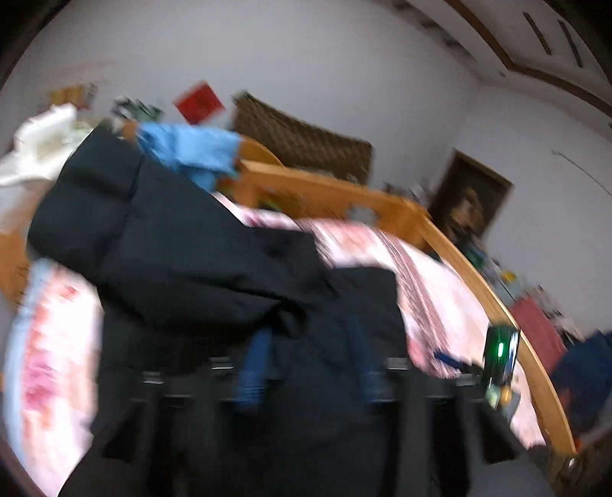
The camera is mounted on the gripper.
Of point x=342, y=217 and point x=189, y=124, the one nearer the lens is point x=342, y=217.
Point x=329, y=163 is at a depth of 2.19 m.
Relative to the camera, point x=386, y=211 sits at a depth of 0.77 m.
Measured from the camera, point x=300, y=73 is 1.59 m away.
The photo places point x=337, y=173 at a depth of 2.27 m.
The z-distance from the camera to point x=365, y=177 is 2.38 m.
